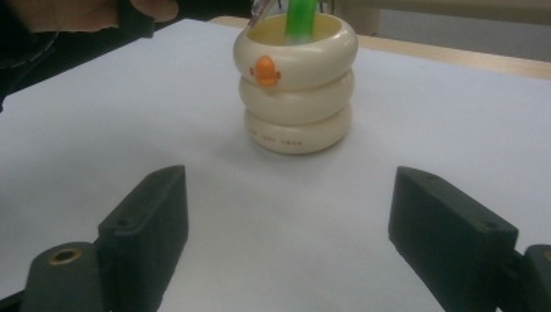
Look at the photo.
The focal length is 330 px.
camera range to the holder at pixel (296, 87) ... 25 cm
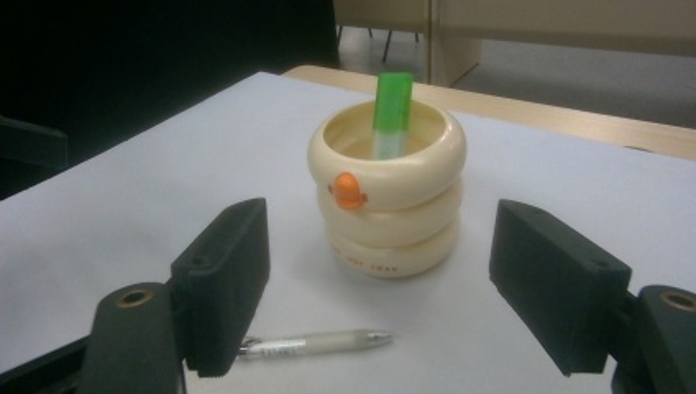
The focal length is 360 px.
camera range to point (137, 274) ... 29 cm
